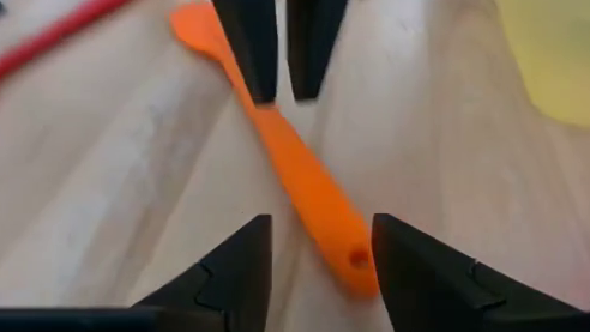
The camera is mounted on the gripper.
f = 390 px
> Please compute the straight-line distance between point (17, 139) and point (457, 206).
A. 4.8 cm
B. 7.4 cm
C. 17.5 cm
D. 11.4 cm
C. 17.5 cm
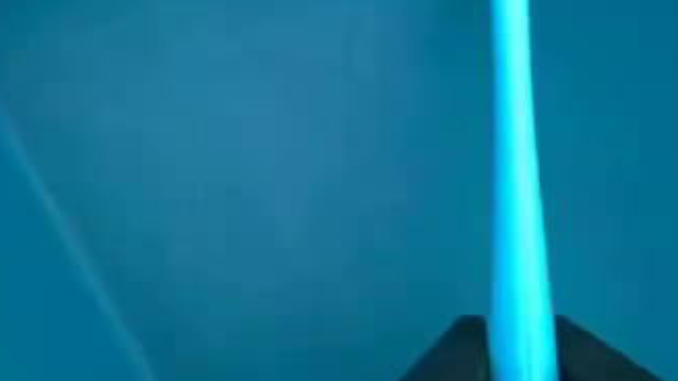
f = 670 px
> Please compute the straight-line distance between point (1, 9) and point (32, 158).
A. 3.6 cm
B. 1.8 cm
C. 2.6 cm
A. 3.6 cm
